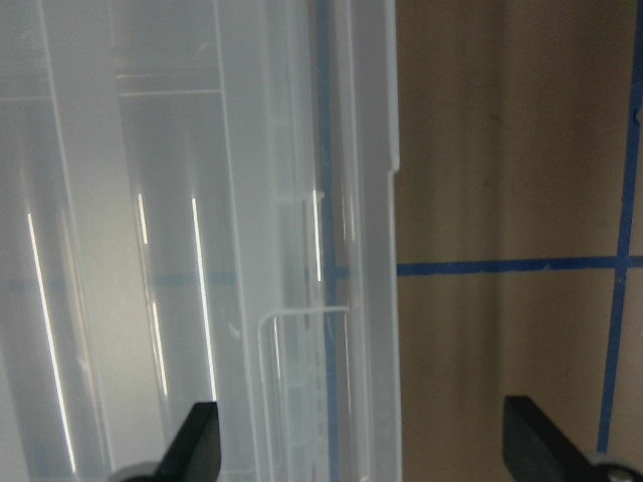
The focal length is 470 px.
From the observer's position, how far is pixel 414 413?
39.6 centimetres

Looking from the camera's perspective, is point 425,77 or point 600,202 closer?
point 425,77

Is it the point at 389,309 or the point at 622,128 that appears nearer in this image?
the point at 389,309

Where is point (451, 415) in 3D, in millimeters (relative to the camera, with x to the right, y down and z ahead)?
(109, 149, 398)

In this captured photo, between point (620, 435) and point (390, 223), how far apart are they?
1.237ft

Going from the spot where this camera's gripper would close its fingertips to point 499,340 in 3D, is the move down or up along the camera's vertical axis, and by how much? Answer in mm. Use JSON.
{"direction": "down", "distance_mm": 25}

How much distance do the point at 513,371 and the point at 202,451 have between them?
0.332 meters

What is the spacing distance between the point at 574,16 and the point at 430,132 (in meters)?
0.131

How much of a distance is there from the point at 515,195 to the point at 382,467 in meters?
0.246

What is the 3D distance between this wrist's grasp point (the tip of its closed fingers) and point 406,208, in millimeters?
223

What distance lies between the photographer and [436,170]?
356mm

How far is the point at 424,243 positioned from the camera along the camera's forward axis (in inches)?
14.45

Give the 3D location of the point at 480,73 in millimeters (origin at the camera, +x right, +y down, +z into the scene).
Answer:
(115, -123, 343)

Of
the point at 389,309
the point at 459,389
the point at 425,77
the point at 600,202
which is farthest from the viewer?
the point at 459,389

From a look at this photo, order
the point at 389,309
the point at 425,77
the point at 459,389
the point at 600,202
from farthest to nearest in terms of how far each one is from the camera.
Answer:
the point at 459,389 > the point at 600,202 > the point at 425,77 > the point at 389,309

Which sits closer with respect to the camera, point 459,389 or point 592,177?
point 592,177

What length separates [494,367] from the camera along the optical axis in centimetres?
39.0

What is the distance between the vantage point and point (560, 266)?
0.375m

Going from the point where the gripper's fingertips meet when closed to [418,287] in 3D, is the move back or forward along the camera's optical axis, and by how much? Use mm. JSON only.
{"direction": "forward", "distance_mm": 214}

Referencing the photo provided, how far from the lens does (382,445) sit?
0.192 metres

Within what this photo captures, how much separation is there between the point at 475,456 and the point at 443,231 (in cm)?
20.4

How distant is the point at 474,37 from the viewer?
338mm

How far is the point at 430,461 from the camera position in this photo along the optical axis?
407 mm

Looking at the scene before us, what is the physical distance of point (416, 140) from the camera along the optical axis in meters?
0.351

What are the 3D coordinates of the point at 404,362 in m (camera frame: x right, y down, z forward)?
(0.067, 0.100, 0.387)

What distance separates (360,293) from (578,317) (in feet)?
0.935

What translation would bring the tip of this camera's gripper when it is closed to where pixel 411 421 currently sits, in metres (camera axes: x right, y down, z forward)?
(0.063, 0.096, 0.238)
